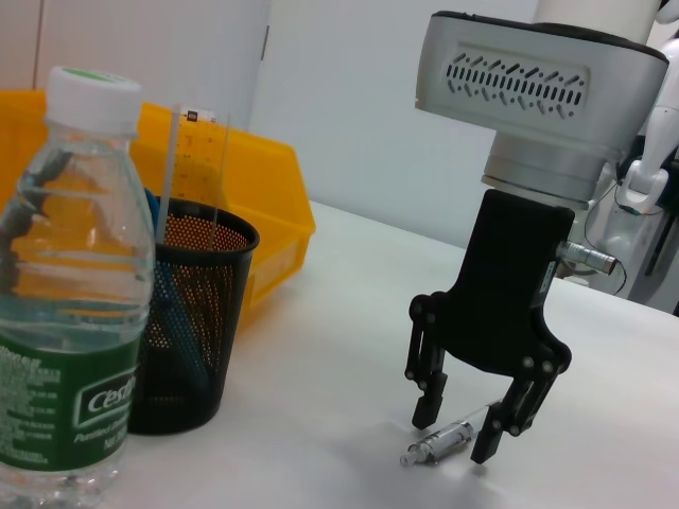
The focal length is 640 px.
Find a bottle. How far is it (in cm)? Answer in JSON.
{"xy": [76, 230], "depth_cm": 22.7}
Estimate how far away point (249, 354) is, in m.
0.433
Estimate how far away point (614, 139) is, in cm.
26.3
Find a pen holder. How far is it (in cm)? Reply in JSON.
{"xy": [198, 286], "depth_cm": 31.0}
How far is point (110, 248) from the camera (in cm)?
23.5
